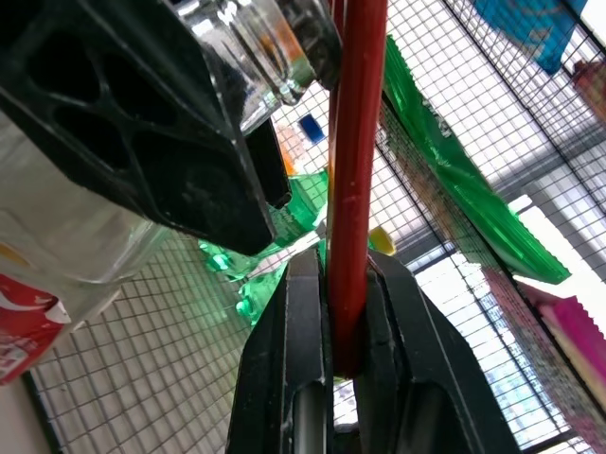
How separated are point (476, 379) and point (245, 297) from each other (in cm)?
32.8

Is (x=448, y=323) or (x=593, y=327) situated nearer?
(x=448, y=323)

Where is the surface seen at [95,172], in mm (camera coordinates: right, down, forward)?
(-35, -9, 62)

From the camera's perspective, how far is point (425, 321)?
2.70 inches

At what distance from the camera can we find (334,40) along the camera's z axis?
7.1cm

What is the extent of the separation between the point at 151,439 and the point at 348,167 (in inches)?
8.09

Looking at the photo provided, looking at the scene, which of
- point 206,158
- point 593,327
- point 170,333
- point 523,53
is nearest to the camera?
point 206,158

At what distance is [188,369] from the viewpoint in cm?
25.8

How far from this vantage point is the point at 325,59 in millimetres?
73

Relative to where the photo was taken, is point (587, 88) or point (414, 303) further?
point (587, 88)

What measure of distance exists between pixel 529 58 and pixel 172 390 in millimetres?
417

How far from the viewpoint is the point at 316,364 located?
6.0cm

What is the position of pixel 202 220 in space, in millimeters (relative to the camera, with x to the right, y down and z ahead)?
(-17, -1, 67)

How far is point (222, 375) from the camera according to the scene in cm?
28.6

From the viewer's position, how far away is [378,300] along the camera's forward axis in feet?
0.24

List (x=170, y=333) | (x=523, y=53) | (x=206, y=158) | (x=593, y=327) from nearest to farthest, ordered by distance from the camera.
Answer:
1. (x=206, y=158)
2. (x=593, y=327)
3. (x=170, y=333)
4. (x=523, y=53)

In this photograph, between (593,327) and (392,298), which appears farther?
(593,327)

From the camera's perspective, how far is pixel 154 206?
0.06m

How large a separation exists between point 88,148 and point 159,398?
0.673 feet

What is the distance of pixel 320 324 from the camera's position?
6.7 cm

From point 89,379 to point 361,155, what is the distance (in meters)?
0.19

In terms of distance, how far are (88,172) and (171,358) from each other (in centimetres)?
21.7

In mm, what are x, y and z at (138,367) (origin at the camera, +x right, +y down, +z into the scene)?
(-96, 85, 220)
